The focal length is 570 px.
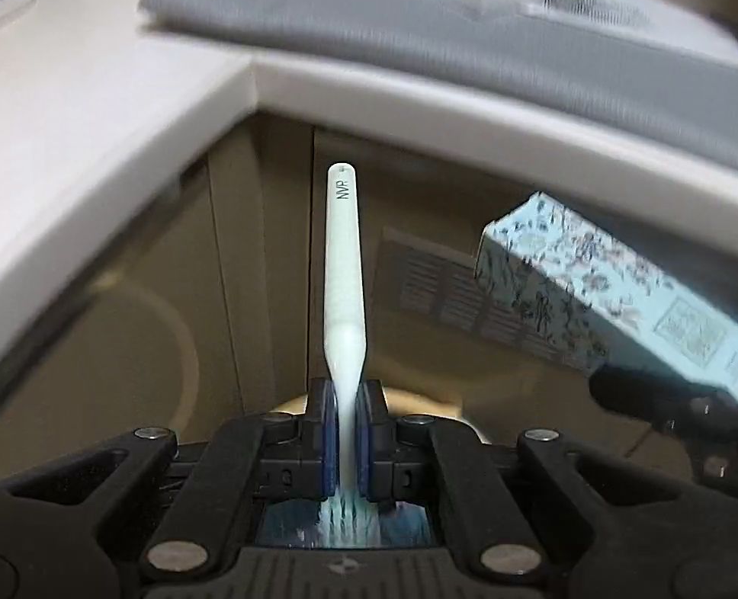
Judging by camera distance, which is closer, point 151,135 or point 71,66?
point 151,135

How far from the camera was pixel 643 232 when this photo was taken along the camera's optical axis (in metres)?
0.341

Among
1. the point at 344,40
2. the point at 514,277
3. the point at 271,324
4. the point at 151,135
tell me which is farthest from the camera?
the point at 271,324

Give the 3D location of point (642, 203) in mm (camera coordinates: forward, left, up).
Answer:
(315, -168, 56)

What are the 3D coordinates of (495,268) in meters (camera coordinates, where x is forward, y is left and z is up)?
(0.217, -0.049, 0.012)

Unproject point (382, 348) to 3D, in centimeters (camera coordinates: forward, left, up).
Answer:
(54.5, -1.3, -4.7)

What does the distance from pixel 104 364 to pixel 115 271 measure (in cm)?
6.2

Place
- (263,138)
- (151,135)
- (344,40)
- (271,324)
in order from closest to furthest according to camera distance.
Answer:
1. (151,135)
2. (344,40)
3. (263,138)
4. (271,324)

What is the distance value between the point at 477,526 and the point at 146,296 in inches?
12.74

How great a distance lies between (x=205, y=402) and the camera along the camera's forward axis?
19.68 inches

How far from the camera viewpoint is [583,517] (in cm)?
6.8

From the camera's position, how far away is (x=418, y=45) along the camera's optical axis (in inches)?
12.84

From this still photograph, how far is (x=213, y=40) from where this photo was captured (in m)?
0.366

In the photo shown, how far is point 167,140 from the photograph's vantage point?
296 millimetres

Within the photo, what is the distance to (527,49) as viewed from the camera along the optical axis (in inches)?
14.61

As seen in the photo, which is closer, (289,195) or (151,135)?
(151,135)

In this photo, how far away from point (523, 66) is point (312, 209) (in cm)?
20.7

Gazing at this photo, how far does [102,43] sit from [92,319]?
0.219 metres

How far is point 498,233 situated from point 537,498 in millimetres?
140

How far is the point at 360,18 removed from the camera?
0.356 meters

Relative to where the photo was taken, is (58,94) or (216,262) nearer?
(58,94)

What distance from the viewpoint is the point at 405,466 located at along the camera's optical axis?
9.9cm

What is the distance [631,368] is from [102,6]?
0.500 metres
